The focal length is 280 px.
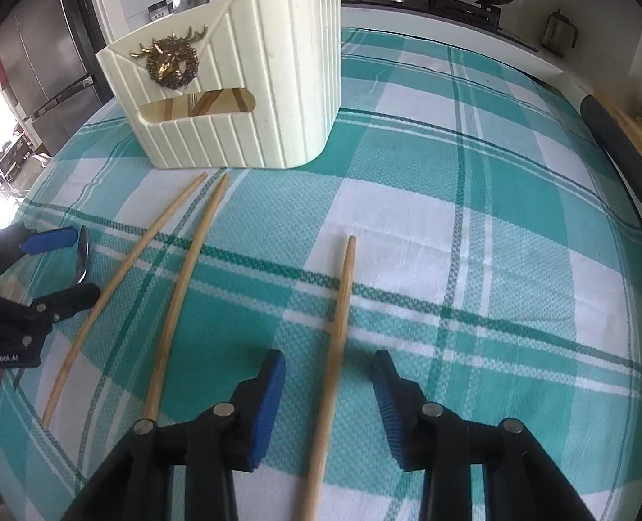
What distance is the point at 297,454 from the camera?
9.3 cm

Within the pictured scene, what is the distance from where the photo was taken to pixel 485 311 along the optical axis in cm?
12.0

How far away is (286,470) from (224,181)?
166mm

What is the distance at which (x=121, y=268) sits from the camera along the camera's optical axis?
0.14 metres

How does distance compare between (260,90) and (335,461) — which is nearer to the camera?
(335,461)

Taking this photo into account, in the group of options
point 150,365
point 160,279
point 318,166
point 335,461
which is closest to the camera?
point 335,461

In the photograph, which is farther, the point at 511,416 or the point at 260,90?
the point at 260,90

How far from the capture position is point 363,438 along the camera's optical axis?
96 mm

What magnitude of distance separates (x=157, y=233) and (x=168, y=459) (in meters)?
0.14

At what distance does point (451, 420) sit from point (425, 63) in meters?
0.40

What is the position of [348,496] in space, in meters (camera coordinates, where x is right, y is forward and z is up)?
(0.011, 0.083, -0.096)

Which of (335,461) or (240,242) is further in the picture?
(240,242)

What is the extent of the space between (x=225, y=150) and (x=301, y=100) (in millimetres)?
62

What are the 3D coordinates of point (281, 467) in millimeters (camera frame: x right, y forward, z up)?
(-17, 90, -85)

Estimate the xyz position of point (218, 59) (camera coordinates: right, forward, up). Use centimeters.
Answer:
(-5.2, 10.6, 10.3)

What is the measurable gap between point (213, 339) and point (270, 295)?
1.38 inches

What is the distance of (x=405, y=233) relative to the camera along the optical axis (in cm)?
14.5

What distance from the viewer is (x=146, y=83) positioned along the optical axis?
0.383ft

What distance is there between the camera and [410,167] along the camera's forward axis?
171mm

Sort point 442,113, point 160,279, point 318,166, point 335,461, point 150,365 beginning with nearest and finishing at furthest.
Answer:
1. point 335,461
2. point 150,365
3. point 160,279
4. point 318,166
5. point 442,113

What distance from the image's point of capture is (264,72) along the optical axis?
0.370 feet

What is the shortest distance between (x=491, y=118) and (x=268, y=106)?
0.22m

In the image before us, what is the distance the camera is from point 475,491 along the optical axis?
75mm
